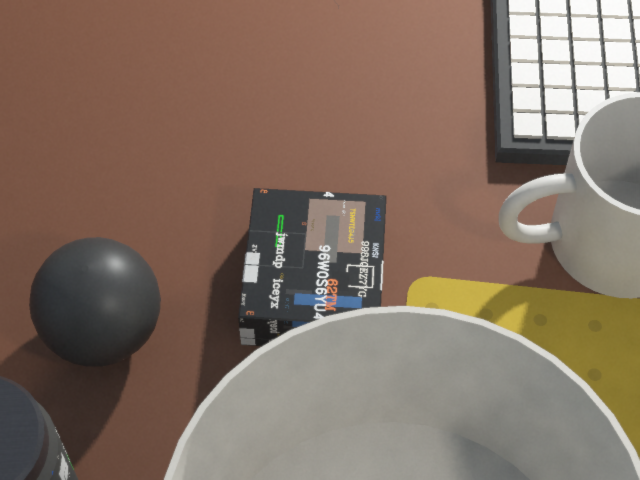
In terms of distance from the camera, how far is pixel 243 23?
0.794 meters

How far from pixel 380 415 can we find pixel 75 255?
17.3 centimetres

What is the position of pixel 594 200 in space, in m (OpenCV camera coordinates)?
(0.138, -0.020, 0.632)

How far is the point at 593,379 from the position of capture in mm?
660

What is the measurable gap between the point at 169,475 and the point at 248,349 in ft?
0.545

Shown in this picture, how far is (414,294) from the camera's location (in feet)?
2.257

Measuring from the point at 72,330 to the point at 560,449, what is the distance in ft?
0.792

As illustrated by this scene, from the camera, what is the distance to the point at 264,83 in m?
0.768

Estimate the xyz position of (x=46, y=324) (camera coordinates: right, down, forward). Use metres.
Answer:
(-0.136, 0.042, 0.624)

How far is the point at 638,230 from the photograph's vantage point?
630mm

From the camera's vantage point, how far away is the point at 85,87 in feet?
2.515

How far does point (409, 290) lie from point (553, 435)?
0.140 meters

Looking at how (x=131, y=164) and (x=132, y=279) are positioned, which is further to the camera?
(x=131, y=164)

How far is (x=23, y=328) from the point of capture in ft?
2.225

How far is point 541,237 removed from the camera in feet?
2.233

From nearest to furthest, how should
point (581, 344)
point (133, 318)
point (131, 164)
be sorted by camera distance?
point (133, 318) < point (581, 344) < point (131, 164)
